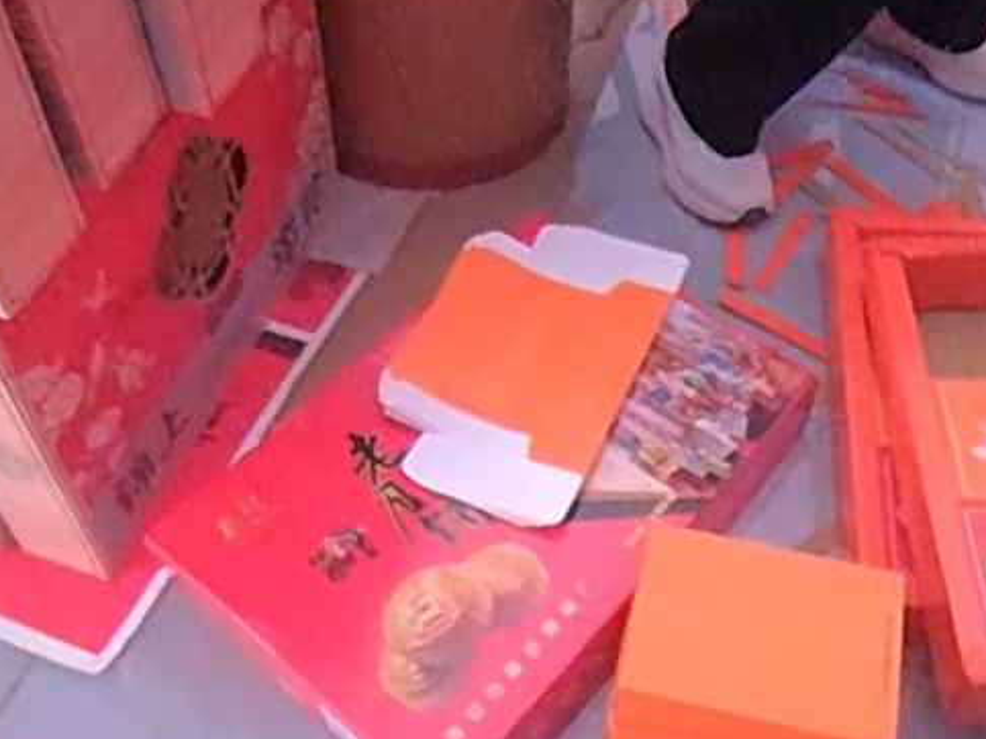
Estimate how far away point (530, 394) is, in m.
1.006
